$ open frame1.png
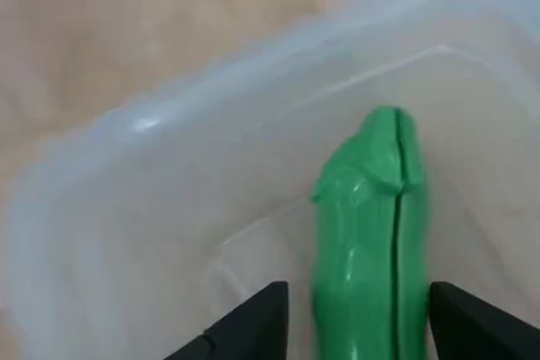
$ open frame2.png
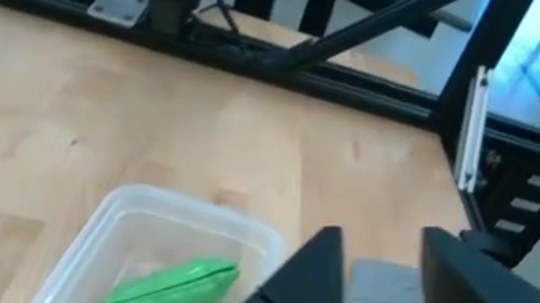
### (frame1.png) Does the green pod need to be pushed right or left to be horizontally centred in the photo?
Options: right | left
left

